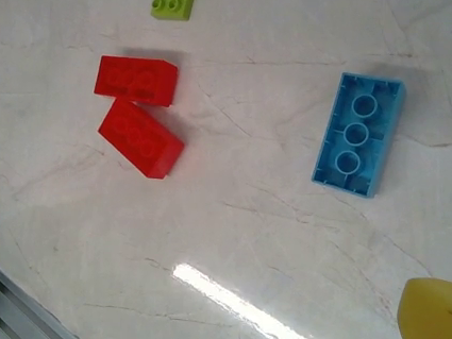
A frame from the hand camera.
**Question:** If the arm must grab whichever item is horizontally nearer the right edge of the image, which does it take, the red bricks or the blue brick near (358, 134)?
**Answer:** The blue brick

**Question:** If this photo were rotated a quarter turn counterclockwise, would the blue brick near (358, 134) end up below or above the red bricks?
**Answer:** Above

